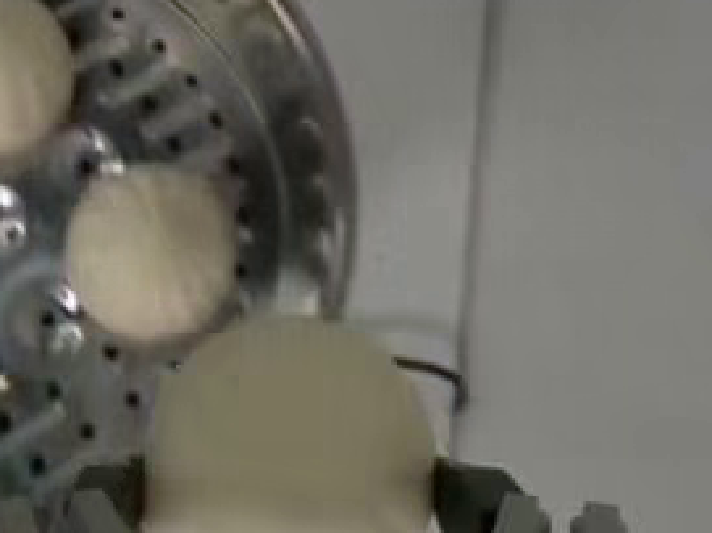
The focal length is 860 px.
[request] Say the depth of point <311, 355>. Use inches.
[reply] Approximately 9.1 inches
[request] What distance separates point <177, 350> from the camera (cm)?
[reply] Approximately 38.2 centimetres
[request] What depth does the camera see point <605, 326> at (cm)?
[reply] Approximately 65.5 centimetres
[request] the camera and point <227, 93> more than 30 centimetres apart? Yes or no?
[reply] Yes
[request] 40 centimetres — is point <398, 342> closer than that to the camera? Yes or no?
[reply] No
